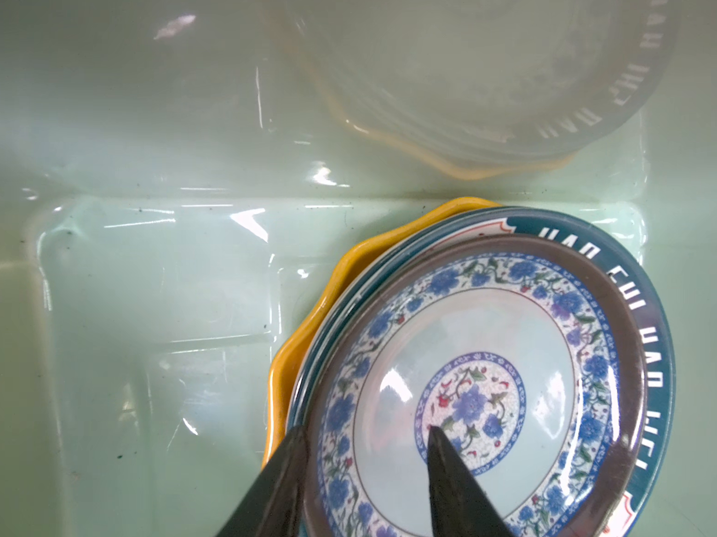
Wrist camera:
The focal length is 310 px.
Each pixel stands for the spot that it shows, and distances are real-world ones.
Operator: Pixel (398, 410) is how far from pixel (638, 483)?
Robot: The straight-line distance between pixel (638, 483) and pixel (398, 410) is 12.7 cm.
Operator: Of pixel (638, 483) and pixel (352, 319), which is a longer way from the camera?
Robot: Seen from the camera, of pixel (638, 483) and pixel (352, 319) the further one is pixel (638, 483).
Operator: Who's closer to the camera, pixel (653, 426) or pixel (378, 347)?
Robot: Of pixel (653, 426) and pixel (378, 347), the one in front from the camera's view is pixel (378, 347).
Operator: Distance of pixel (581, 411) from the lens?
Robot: As far as I can tell, pixel (581, 411) is 14.4 cm from the camera.
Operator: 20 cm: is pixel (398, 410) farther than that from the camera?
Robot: No.
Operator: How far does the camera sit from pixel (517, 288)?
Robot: In camera coordinates, pixel (517, 288) has a depth of 12.9 cm.
